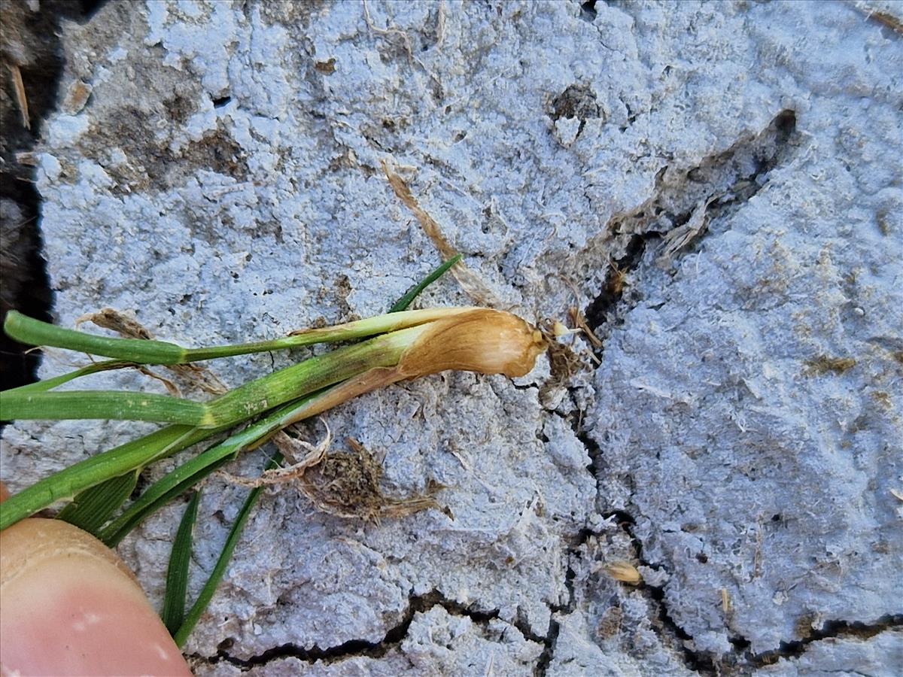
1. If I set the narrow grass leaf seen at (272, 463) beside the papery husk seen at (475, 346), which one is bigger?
the narrow grass leaf
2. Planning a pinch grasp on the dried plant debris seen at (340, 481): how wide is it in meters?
0.008 m
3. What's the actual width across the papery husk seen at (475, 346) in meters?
0.006 m
